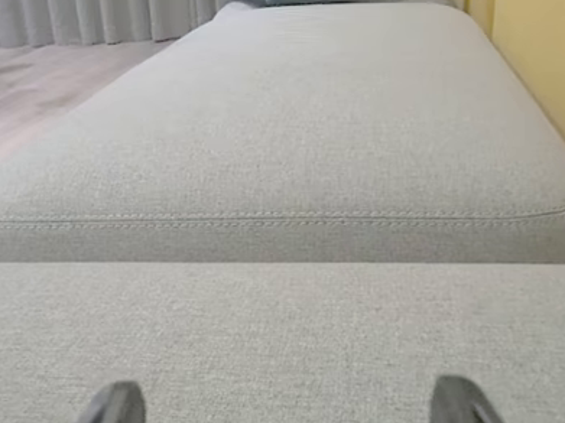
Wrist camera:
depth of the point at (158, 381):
0.250 m.
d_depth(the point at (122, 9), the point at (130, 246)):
3.247 m.
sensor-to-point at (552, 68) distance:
0.864 m.
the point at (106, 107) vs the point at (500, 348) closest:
The point at (500, 348).
